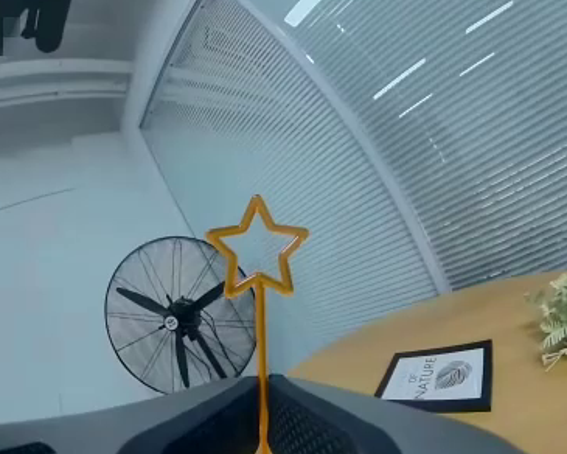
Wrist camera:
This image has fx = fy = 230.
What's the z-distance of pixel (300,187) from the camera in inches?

35.4

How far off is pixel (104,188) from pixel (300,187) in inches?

52.5

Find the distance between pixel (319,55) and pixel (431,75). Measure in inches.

14.4

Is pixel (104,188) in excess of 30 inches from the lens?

Yes

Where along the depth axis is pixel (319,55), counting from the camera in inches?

28.7

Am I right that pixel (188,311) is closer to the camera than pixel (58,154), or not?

Yes

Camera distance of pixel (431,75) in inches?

22.2

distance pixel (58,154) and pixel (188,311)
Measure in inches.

58.8

